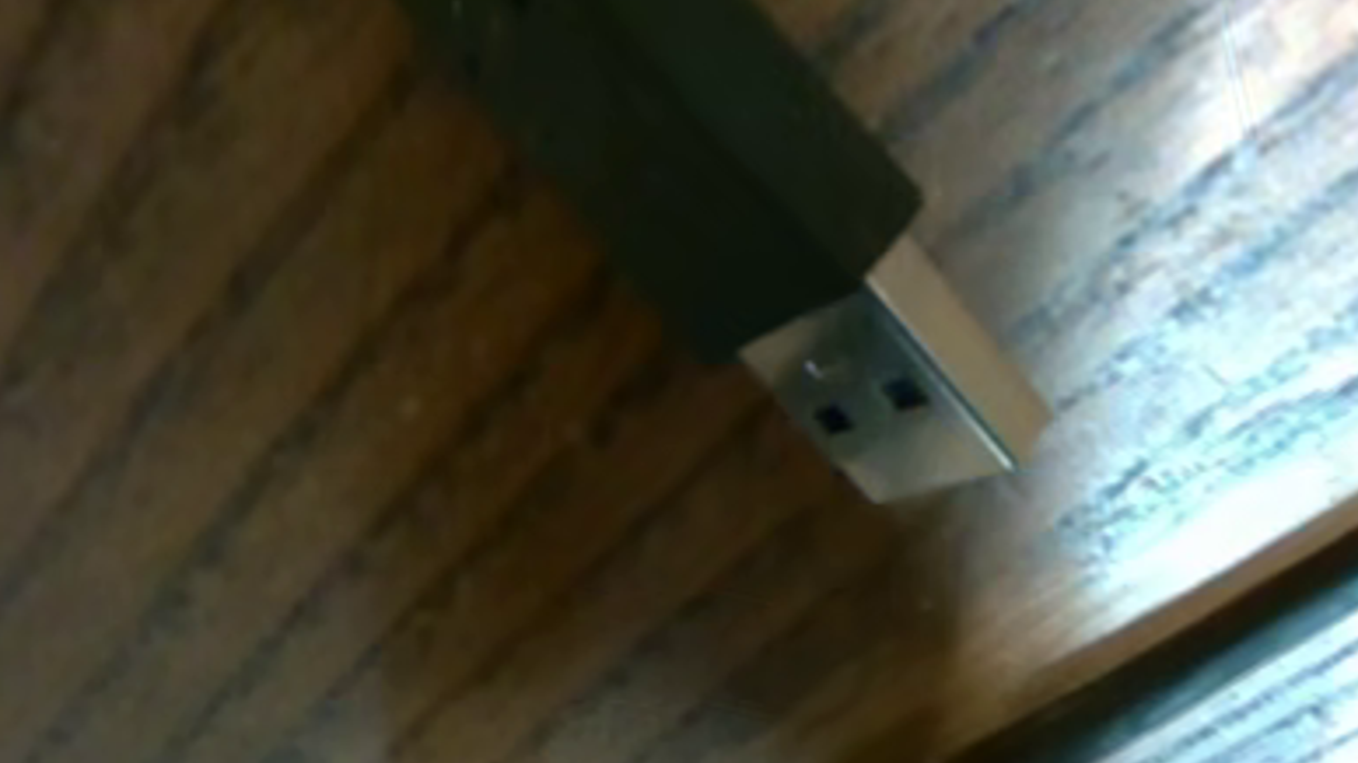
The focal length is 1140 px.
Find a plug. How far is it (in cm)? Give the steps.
Position in the image: (628, 68)
Edge pixels: (614, 261), (824, 80)
Span in pixels = sqrt((824 - 614)^2 + (261 - 80)^2) = 277 px
Real span: about 1.4 cm
Depth = focal length * real span / span in pixels = 1140 * 1.4 / 277 = 5.8 cm
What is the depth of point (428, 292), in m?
0.066
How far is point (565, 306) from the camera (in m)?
0.067
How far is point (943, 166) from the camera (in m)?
0.064
